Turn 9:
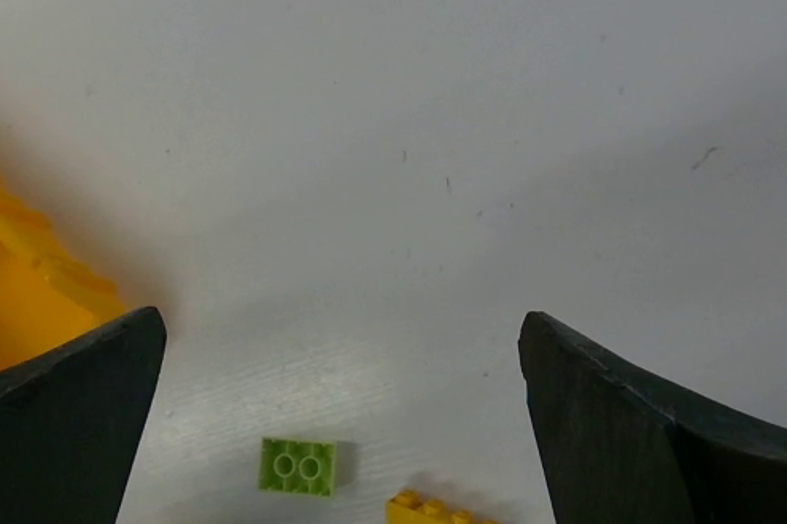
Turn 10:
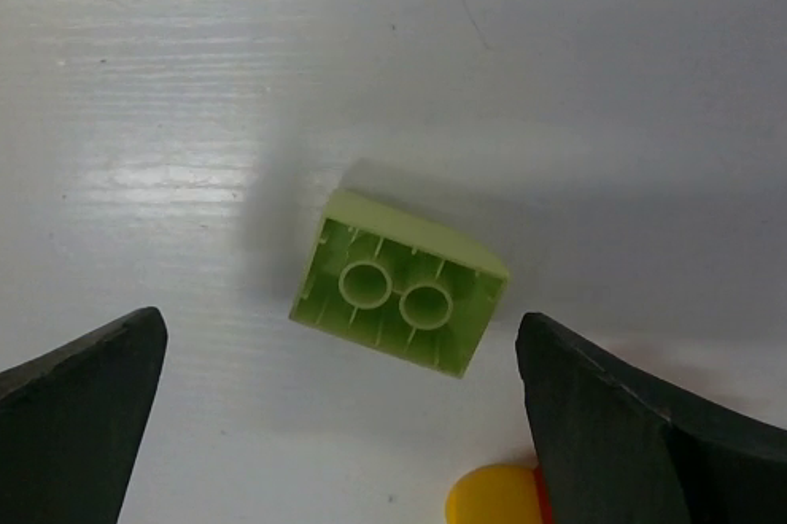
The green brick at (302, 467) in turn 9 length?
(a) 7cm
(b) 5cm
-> b
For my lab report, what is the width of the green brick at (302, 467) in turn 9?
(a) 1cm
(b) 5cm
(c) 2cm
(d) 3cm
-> d
